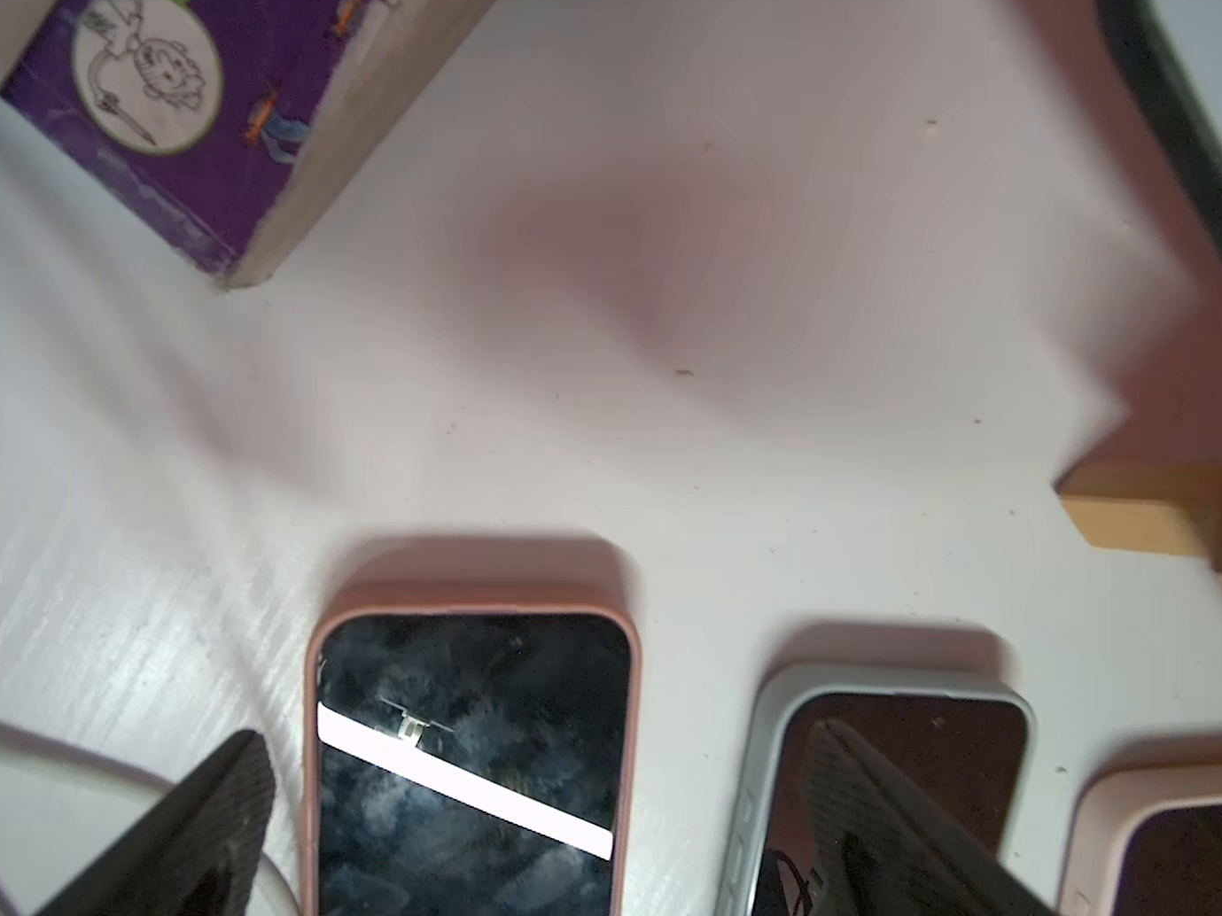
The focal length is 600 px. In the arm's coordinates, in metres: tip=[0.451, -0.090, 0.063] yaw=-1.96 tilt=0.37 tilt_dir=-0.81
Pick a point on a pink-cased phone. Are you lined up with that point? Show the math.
Pink-cased phone: pixel (400, 599)
Going straight down, the gripper lands at: (512, 630)
Error right in the picture ~ -0.025 m
Error up in the picture ~ 0.007 m
Picture right, in the arm's axes = (cos(yaw), sin(yaw)) = (cos(-1.96), sin(-1.96)) = (-0.379, -0.925)
Picture up, in the arm's axes = (-sin(yaw), cos(yaw)) = (0.925, -0.379)
Move = error right * picture right + error up * picture up = -0.025 * (-0.379, -0.925) + 0.007 * (0.925, -0.379) = (0.016, 0.020) m
Goal = tip + move = (0.451, -0.090) + (0.016, 0.020) = (0.467, -0.070) m
Distance to move = sqrt(0.016**2 + 0.020**2) = 0.026 m
Lined up (within 0.02 m)? 0.026 >= 0.02, so no
